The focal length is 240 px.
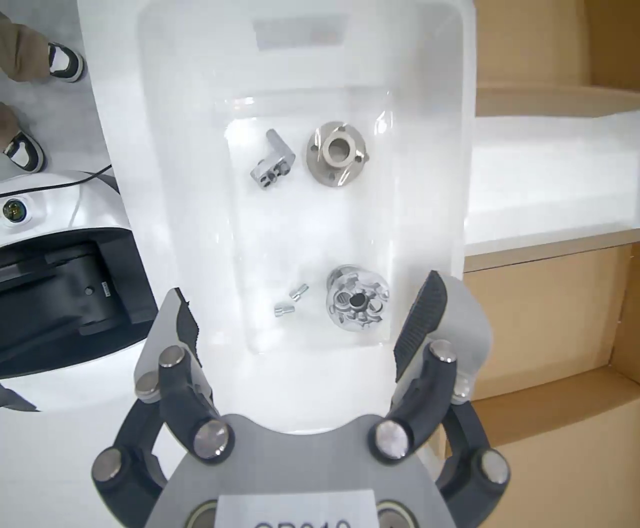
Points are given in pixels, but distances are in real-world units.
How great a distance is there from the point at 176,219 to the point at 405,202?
0.236 meters

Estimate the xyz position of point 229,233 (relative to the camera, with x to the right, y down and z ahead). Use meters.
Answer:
(-0.087, -0.029, 0.250)

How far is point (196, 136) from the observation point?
226 millimetres

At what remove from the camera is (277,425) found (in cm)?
31.5

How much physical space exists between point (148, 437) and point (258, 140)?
0.235 meters

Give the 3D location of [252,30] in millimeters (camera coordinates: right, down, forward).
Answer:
(-55, -213, 205)

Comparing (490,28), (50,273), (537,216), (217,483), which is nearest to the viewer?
(217,483)

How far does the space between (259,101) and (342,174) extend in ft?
0.345

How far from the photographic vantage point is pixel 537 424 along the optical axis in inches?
10.43

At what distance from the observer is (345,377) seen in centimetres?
30.2

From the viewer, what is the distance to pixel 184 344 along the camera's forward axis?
0.281 feet

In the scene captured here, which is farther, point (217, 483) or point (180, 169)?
point (180, 169)

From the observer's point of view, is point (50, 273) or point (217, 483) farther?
point (50, 273)

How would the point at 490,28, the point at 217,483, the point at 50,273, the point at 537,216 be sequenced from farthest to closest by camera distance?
1. the point at 50,273
2. the point at 537,216
3. the point at 490,28
4. the point at 217,483

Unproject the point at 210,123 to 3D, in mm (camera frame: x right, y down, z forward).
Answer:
(-98, -133, 224)

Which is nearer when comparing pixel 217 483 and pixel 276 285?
pixel 217 483

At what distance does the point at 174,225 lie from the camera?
244 millimetres

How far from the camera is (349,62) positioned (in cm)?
21.5

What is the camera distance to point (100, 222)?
50.2 cm

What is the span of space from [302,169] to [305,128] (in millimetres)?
39

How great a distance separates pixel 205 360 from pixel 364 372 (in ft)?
0.641

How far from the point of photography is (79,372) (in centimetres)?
54.6

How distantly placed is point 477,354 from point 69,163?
1100mm
